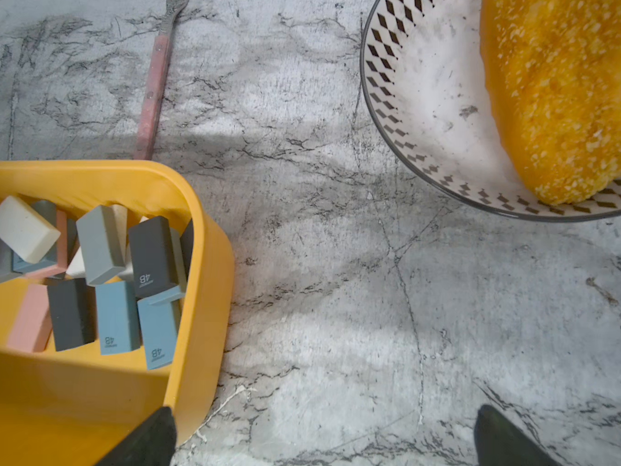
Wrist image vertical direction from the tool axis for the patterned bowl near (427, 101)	up
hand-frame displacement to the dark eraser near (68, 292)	left: 18 cm, down: 3 cm, forward: 12 cm
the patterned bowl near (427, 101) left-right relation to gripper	right
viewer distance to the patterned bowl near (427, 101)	22 cm
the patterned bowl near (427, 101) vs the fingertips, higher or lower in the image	higher
